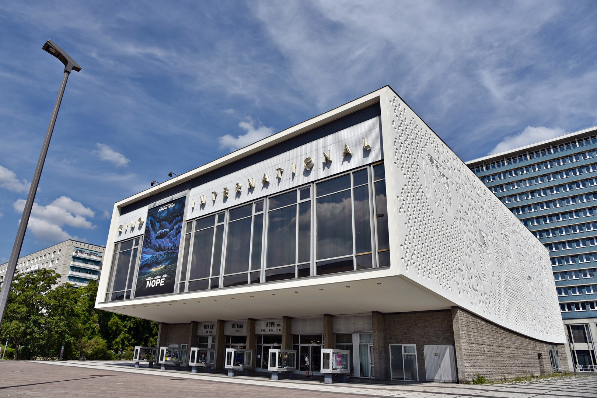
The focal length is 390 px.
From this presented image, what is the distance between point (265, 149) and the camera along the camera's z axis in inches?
961

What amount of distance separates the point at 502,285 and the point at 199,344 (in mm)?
24786

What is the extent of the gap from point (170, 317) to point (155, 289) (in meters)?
6.60

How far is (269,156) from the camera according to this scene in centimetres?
2397

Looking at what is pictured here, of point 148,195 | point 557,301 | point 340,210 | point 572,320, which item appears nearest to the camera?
point 340,210

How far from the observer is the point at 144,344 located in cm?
5341

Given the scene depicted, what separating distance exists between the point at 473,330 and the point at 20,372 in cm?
2372

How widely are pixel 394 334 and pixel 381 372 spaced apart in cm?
234

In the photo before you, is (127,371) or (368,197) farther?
(127,371)

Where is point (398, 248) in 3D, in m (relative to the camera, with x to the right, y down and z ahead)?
(4.33, 2.14, 16.91)

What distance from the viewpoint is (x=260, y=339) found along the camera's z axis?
2898 centimetres

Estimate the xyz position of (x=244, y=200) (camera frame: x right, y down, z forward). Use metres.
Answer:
(-3.41, 0.10, 24.61)

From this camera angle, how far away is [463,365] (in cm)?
1980

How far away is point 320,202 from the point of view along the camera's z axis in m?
20.7

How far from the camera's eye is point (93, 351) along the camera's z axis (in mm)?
43781

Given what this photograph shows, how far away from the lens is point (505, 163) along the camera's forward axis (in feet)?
259

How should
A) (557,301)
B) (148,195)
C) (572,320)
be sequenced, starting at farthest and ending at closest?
(572,320) → (557,301) → (148,195)

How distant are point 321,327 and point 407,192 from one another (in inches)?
461

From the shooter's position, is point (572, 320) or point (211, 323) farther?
point (572, 320)

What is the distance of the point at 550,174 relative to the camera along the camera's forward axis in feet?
239

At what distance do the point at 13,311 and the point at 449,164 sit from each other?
3827cm

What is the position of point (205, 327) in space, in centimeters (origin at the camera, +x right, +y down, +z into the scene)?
(-790, 1083, 3319)

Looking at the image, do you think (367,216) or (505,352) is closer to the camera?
(367,216)
